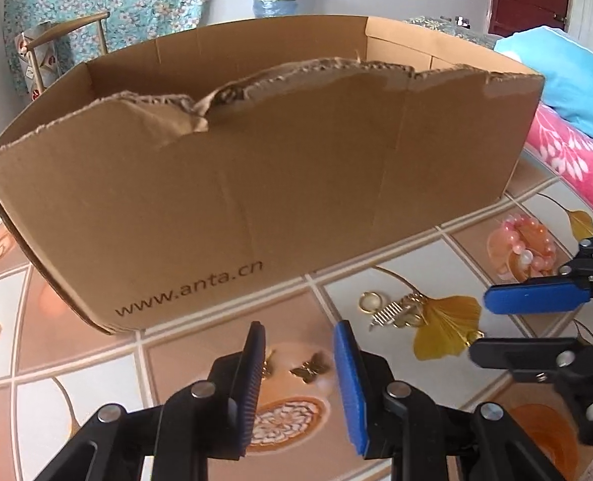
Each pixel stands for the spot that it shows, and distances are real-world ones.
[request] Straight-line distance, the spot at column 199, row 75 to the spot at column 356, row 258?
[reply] Just about 22.5 centimetres.
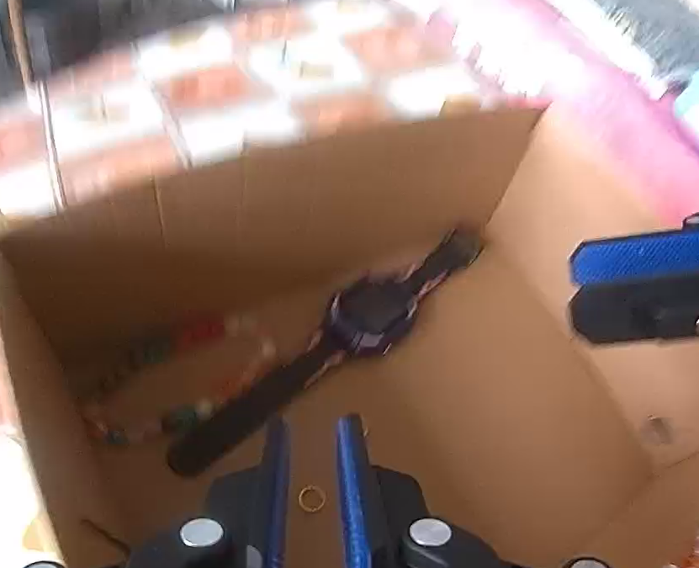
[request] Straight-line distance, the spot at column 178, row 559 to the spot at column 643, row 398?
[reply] Just about 29.6 centimetres.
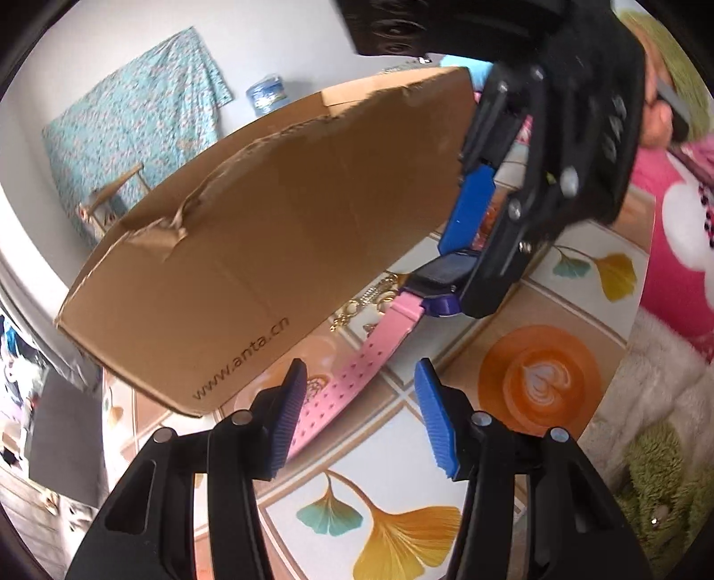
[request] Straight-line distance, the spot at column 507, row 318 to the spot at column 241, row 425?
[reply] Just about 13.0 centimetres.
